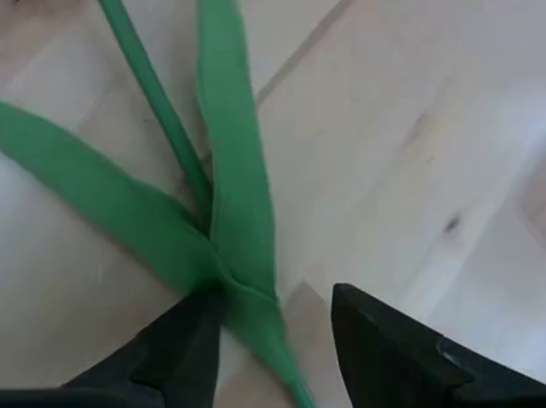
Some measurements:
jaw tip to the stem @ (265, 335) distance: 0.3 in.
